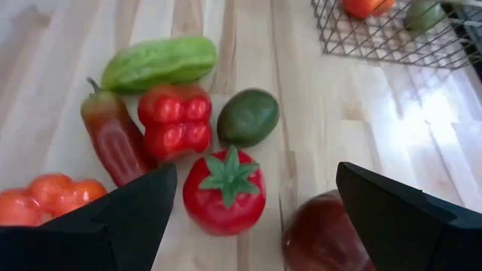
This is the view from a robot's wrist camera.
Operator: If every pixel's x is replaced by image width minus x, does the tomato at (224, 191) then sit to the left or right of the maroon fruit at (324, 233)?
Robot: right
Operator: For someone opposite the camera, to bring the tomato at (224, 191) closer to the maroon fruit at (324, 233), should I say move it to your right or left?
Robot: left
